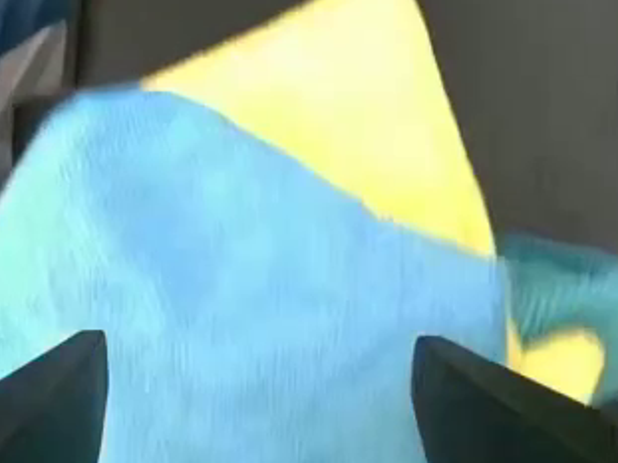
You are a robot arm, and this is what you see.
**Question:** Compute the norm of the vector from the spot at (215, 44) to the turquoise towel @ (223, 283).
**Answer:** approx. 0.10 m

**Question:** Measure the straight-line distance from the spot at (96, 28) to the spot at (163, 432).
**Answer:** approx. 0.16 m

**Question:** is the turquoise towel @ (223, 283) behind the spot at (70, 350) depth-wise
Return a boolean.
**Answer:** true

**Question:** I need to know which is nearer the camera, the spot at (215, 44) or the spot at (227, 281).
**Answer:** the spot at (227, 281)

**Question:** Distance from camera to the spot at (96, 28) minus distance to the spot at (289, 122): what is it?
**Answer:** approx. 0.05 m

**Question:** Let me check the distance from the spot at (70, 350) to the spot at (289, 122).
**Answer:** approx. 0.13 m

